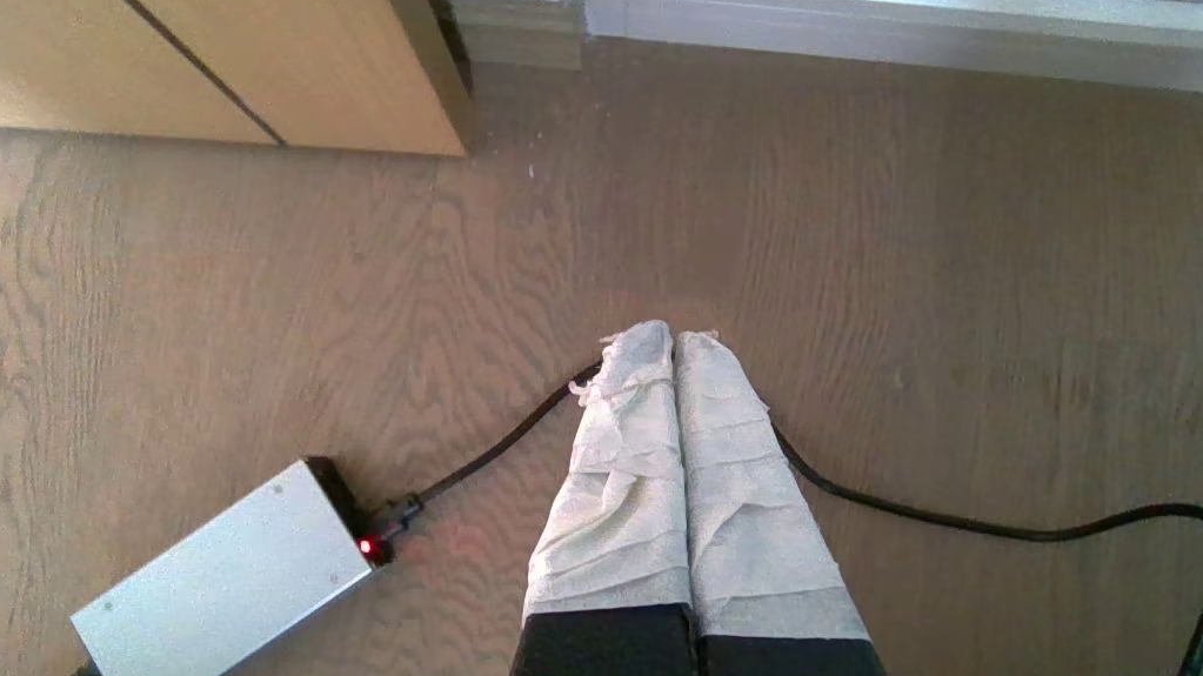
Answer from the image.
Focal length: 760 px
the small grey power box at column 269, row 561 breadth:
10.0 centimetres
